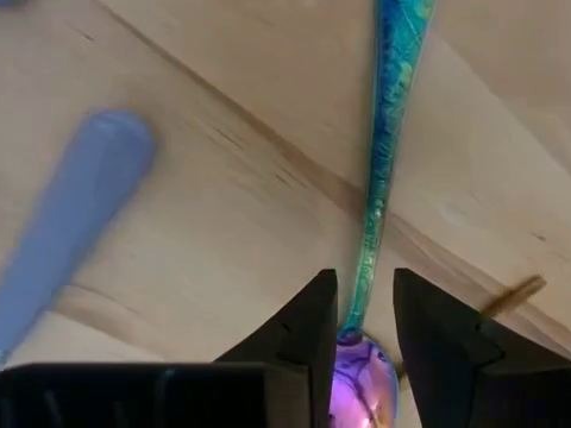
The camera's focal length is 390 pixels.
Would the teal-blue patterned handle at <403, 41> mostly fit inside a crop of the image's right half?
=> yes
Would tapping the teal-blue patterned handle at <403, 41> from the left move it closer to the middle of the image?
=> no
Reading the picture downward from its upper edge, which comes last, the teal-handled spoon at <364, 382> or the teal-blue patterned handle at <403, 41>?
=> the teal-handled spoon
